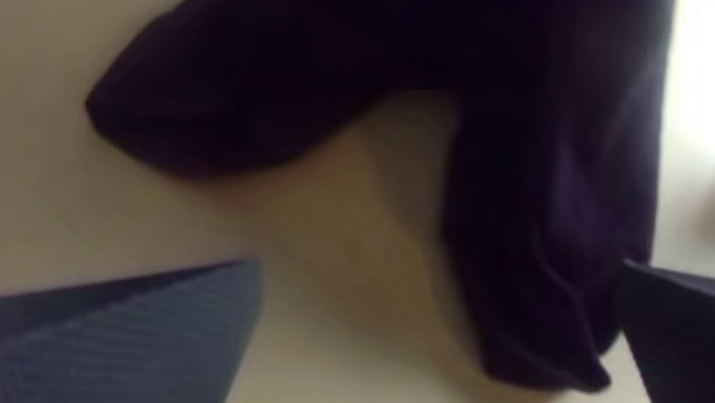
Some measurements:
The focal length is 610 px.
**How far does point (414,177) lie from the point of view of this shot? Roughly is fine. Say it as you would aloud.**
three hundred sixty-three millimetres

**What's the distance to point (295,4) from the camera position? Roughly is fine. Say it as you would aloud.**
three hundred fifty millimetres

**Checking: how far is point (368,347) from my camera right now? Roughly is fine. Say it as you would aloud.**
three hundred six millimetres

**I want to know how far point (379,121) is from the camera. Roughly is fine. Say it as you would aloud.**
three hundred seventy-nine millimetres

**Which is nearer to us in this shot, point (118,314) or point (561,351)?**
point (118,314)

